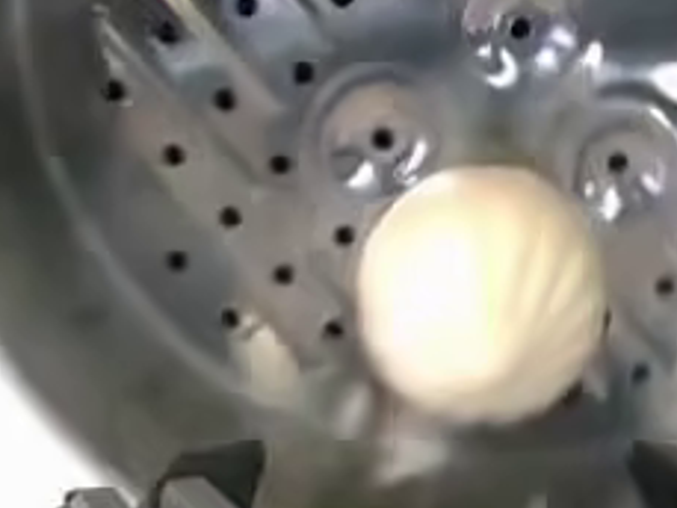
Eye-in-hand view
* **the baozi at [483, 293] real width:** 2.7 inches
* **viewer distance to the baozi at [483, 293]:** 10.2 inches
